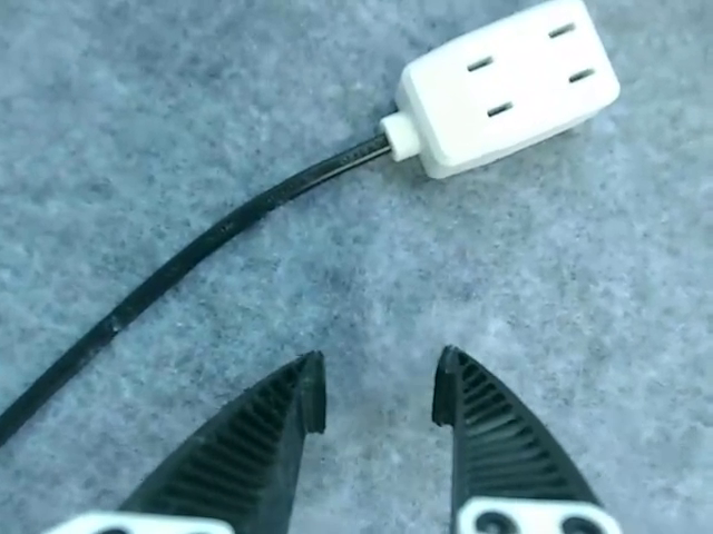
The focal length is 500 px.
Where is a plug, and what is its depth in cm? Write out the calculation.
Location: (510, 83)
Opposite edges: (388, 136), (602, 45)
Span in the image = √((602 − 388)² + (136 − 45)²) = 233 px
True span ≈ 5.6 cm
Depth = focal length × true span / span in the image = 500 × 5.6 / 233 = 12.0 cm
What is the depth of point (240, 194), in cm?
12.6
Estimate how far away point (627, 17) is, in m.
0.146
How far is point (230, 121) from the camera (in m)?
0.126
